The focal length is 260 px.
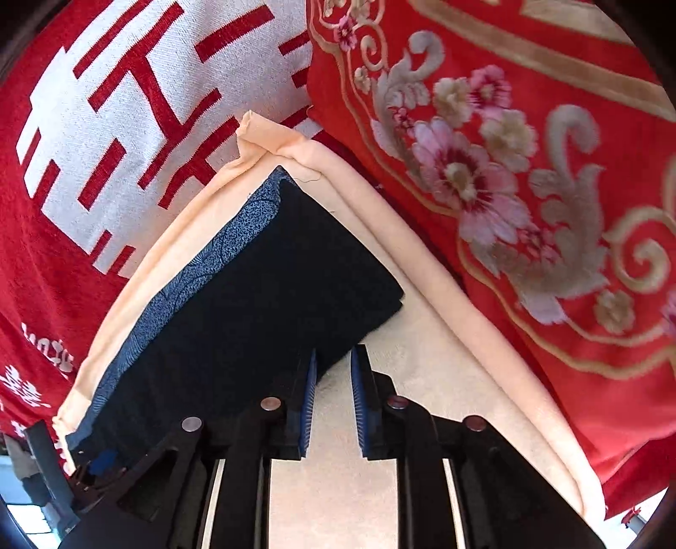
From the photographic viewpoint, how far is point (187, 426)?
63 millimetres

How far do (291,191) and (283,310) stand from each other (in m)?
0.08

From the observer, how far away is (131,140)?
0.15 metres

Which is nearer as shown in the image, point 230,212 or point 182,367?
point 182,367

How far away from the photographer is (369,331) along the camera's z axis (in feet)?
0.47

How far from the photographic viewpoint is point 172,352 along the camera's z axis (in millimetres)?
179

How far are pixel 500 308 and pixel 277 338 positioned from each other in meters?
0.12

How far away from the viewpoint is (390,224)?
0.16 metres

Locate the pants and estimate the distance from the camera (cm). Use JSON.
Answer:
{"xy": [253, 296], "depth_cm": 16.8}

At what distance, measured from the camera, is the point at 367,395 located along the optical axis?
84 mm

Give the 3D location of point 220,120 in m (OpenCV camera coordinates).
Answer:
(-0.099, -0.145, 0.180)

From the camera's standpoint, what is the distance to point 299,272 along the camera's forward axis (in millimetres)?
161

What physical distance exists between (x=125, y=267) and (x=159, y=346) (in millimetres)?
130

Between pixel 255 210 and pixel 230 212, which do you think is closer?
pixel 255 210

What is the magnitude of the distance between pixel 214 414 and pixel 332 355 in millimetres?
99

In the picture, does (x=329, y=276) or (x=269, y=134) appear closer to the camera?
(x=329, y=276)

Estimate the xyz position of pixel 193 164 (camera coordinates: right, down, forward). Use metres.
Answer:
(-0.130, -0.113, 0.200)

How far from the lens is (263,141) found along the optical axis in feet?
0.68

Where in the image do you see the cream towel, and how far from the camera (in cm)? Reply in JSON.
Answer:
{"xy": [422, 358], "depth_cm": 13.0}

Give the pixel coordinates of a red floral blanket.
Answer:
(507, 169)
